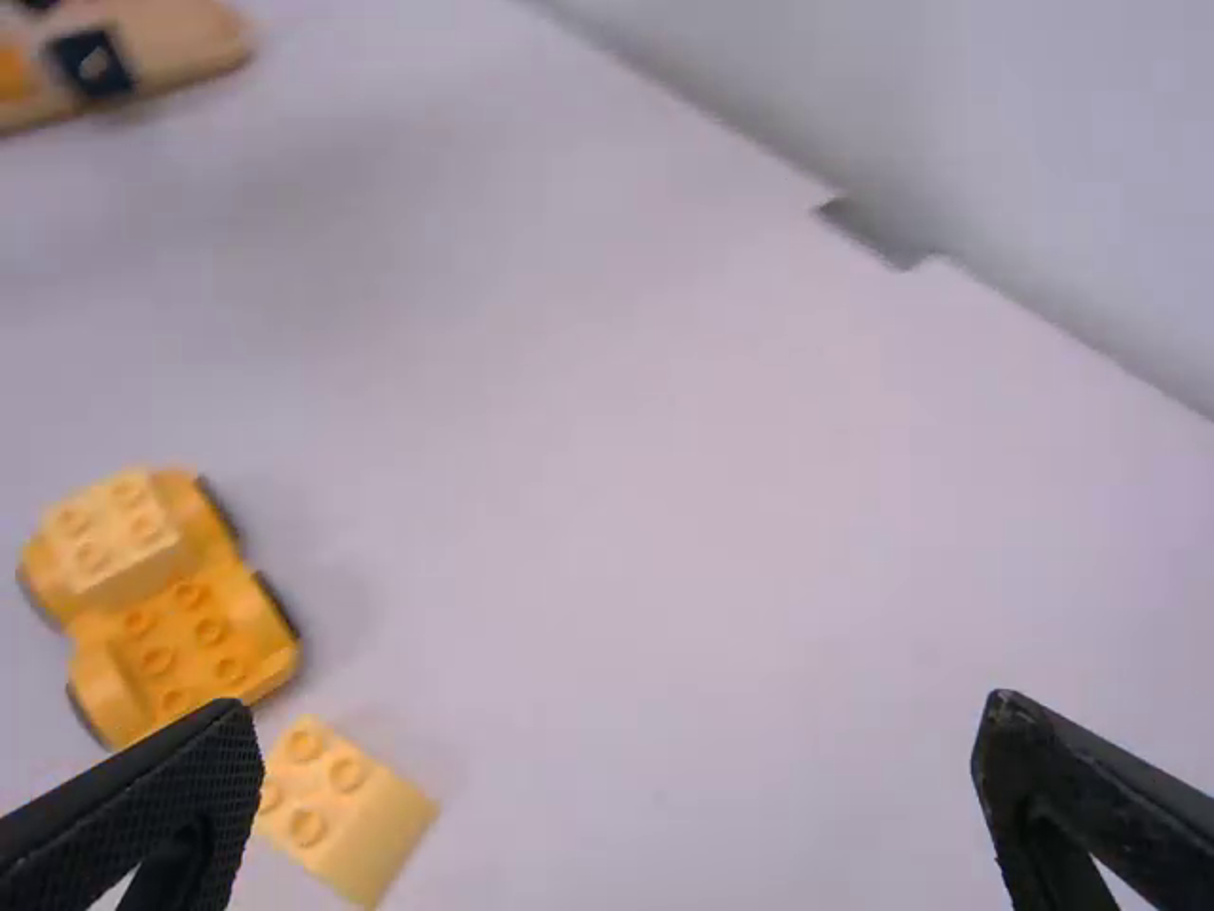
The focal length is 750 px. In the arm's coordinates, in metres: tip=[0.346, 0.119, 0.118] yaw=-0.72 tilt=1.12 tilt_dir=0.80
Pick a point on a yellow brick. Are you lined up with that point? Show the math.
Yellow brick: pixel (334, 811)
Where the gripper would land if it went straight down: (569, 909)
Gap right in the picture ≈ -0.067 m
Gap up in the picture ≈ 0.020 m
Picture right, in the arm's axes = (cos(yaw), sin(yaw)) = (cos(-0.72), sin(-0.72)) = (0.752, -0.659)
Picture up, in the arm's axes = (-sin(yaw), cos(yaw)) = (0.659, 0.752)
Move = gap right · picture right + gap up · picture up = -0.067 · (0.752, -0.659) + 0.020 · (0.659, 0.752) = (-0.037, 0.059) m
Goal = tip + move = (0.346, 0.119) + (-0.037, 0.059) = (0.309, 0.178) m
Length of the move = √((-0.037)² + 0.059²) = 0.070 m
Lined up (within 0.02 m)? 0.070 ≥ 0.02, so no
